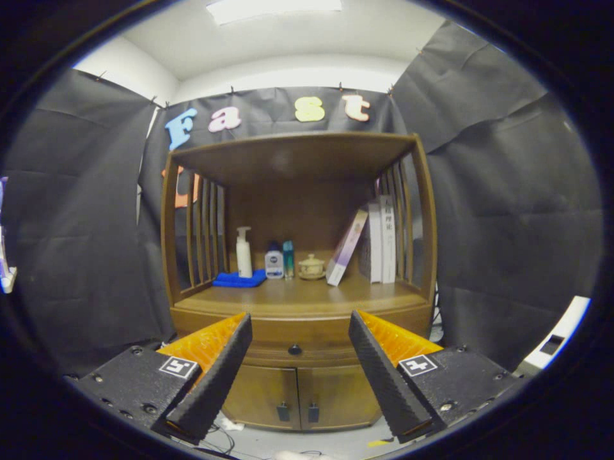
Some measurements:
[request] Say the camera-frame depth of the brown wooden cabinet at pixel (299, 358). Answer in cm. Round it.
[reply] I'd estimate 33 cm.
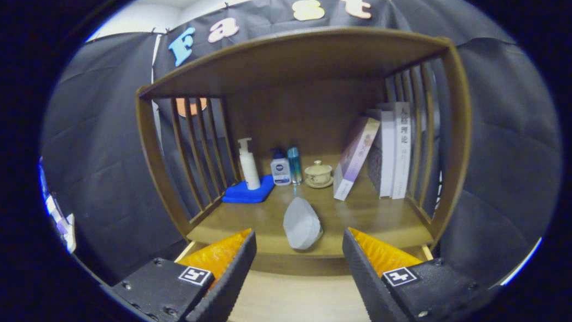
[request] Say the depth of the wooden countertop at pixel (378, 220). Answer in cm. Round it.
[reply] I'd estimate 31 cm.
